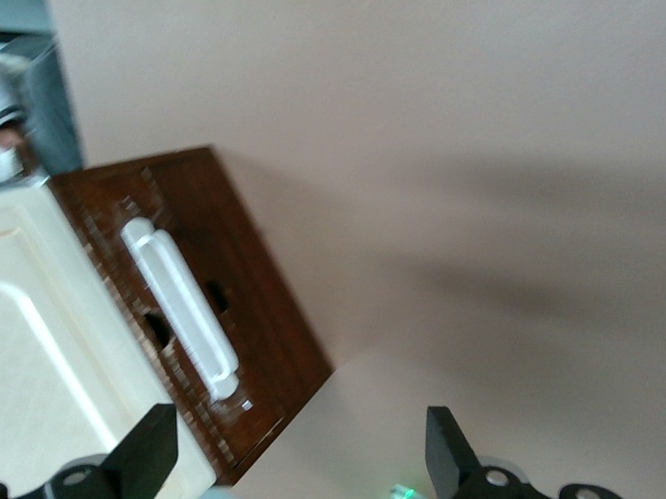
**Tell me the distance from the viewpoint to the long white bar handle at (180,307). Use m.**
0.428

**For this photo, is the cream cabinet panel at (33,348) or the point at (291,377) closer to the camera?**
cream cabinet panel at (33,348)

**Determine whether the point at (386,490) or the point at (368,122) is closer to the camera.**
point at (368,122)

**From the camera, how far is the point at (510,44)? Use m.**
0.344

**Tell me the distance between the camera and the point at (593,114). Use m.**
0.334

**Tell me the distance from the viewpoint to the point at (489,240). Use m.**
0.415

